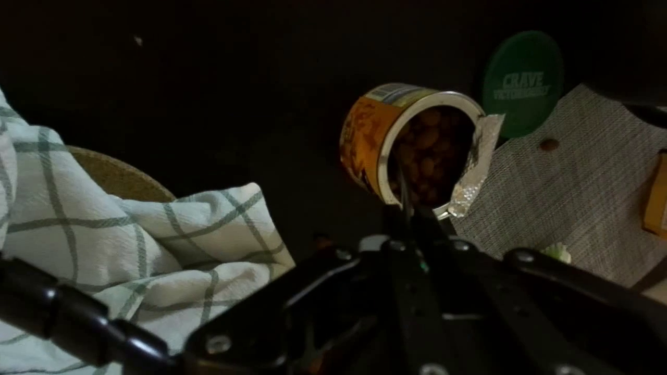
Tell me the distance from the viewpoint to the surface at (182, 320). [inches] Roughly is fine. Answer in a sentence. The camera sees the surface at (182, 320) at a depth of 8 inches.
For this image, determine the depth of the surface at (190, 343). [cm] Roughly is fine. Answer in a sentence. Seen from the camera, the surface at (190, 343) lies at a depth of 8 centimetres.
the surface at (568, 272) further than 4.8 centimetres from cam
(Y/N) Y.
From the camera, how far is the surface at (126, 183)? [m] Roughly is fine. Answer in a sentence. The camera sees the surface at (126, 183) at a depth of 0.23 metres.
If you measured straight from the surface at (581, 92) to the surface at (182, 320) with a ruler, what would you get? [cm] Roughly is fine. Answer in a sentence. The straight-line distance between the surface at (581, 92) and the surface at (182, 320) is 38 centimetres.
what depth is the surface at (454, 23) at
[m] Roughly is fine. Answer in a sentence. The surface at (454, 23) sits 0.28 metres from the camera.
